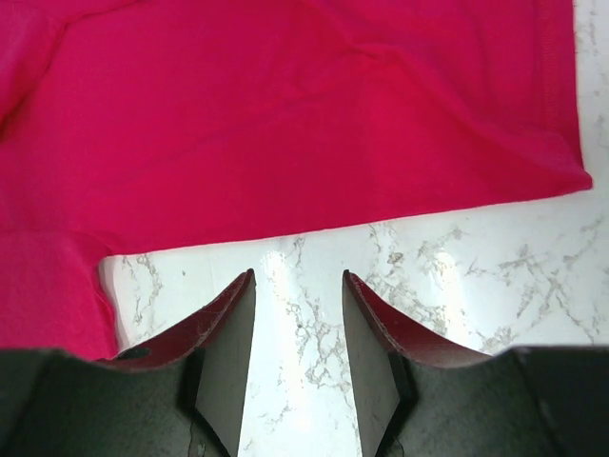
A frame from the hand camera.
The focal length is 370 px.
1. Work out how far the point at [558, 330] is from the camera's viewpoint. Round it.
Estimated at 11 inches.
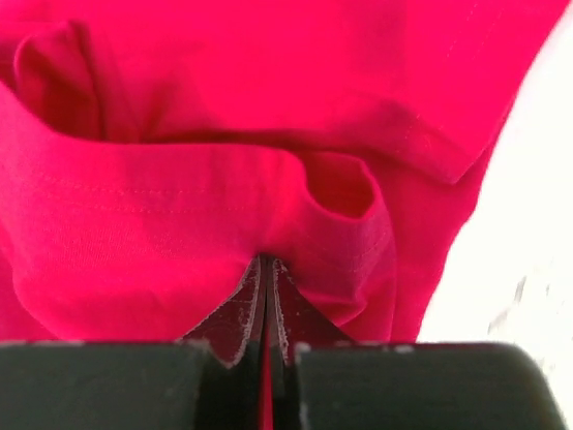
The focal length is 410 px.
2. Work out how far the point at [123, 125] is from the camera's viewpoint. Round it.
Estimated at 5 inches.
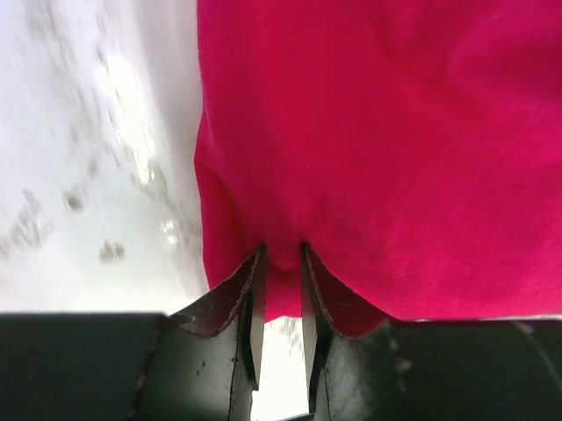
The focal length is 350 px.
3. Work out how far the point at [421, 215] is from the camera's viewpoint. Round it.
Estimated at 6 inches.
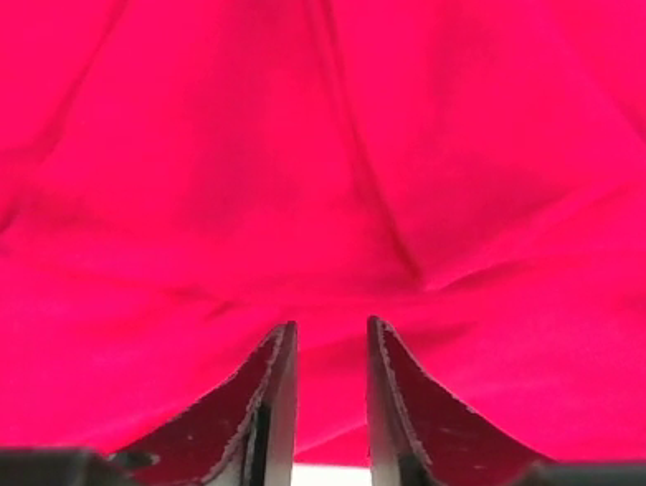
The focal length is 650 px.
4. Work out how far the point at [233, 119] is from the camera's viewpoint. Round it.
Estimated at 7 inches.
